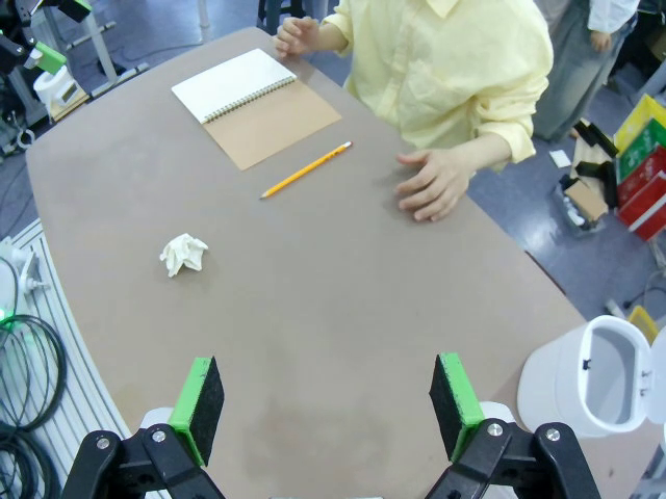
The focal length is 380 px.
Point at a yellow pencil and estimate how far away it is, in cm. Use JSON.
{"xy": [346, 146], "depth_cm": 59.6}
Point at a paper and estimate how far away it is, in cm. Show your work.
Position in the image: (183, 250)
Endpoints: (176, 238), (192, 269)
Size in pixels = √((192 - 176)² + (269 - 238)²) = 35 px
Physical size ≈ 4.7 cm
Depth = focal length × physical size / size in pixels = 380 × 4.7 / 35 = 51.0 cm
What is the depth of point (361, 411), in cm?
42.4
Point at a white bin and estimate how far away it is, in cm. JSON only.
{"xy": [595, 379], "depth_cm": 41.3}
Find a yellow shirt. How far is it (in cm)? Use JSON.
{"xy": [454, 72], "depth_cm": 56.3}
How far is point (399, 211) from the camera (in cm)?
55.3
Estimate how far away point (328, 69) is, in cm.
201.8
